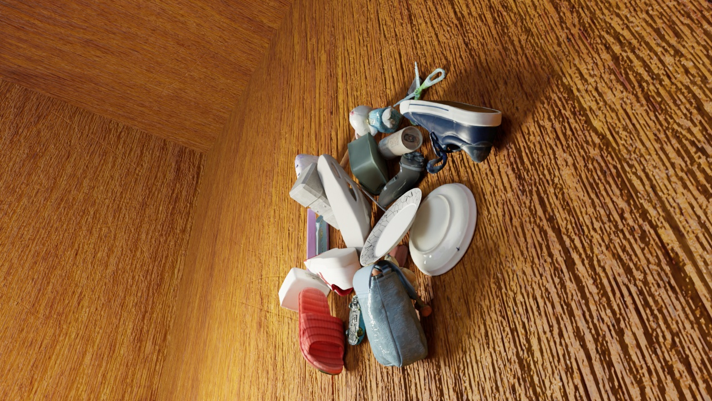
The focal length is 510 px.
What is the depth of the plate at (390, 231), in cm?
102.1
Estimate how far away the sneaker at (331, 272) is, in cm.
120.5
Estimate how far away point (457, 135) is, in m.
0.94
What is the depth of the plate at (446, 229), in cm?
95.5
